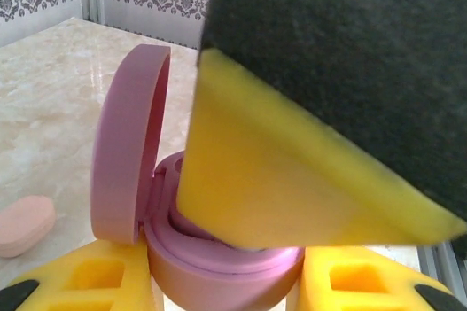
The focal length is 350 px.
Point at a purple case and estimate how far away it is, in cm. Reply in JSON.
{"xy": [211, 257], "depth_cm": 6.9}
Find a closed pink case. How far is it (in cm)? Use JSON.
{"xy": [20, 225], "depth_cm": 30.6}
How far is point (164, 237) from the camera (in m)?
0.073
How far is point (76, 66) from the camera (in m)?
0.608
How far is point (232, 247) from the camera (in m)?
0.071
